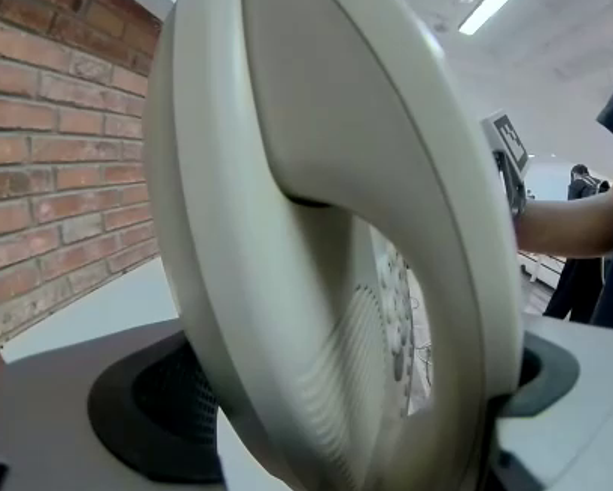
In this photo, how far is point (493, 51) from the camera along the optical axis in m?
1.80

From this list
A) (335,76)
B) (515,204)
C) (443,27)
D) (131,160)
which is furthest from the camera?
(443,27)

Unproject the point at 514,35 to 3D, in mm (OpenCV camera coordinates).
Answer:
(2866, -2852, 1498)

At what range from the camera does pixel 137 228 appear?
2.004ft

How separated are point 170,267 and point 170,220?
13 mm

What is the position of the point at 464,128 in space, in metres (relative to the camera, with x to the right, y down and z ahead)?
(0.033, -0.024, 0.037)

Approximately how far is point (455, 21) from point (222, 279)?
3.26m

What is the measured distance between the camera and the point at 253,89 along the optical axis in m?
0.05

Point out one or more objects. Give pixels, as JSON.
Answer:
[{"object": "handset", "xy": [326, 256]}]

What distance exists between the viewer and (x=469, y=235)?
4.2cm

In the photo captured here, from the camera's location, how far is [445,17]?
1.42 m

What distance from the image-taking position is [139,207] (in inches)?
23.62

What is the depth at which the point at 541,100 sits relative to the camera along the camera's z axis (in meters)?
1.95

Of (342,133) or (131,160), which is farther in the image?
(131,160)

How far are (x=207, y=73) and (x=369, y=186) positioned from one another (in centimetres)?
4.9

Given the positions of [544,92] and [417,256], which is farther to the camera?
[544,92]

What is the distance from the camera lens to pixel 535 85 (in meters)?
1.86
